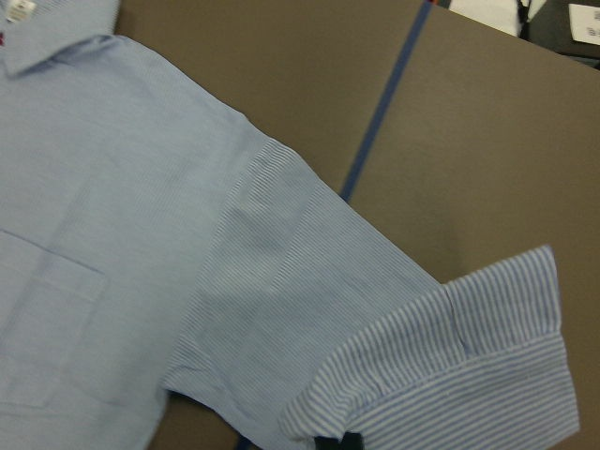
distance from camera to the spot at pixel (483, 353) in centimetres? 18.9 centimetres.
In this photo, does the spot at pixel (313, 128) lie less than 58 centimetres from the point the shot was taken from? Yes.
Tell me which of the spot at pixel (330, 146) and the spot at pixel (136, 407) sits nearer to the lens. The spot at pixel (136, 407).
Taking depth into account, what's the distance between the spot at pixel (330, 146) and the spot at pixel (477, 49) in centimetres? 18.1 centimetres.
